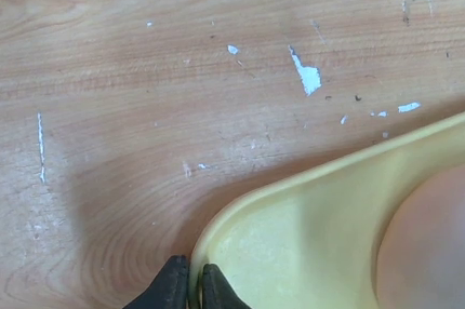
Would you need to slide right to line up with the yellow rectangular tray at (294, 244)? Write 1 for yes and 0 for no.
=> 1
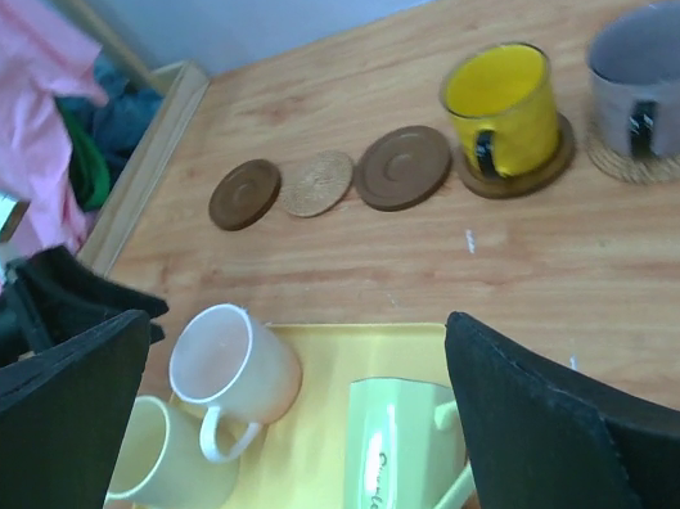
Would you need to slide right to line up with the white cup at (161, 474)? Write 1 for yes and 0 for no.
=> 0
